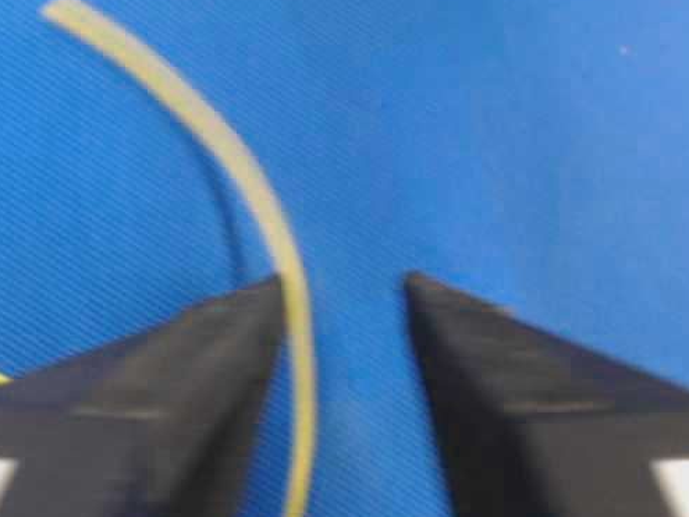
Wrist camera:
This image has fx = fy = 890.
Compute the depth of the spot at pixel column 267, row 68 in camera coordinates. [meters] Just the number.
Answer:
0.192
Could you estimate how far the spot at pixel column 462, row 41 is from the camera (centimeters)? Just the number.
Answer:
20.1
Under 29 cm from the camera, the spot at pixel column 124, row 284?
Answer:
Yes
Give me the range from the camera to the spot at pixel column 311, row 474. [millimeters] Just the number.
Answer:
180
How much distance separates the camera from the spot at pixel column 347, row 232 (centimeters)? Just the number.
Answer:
18.9
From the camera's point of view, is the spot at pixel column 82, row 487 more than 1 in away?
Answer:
Yes
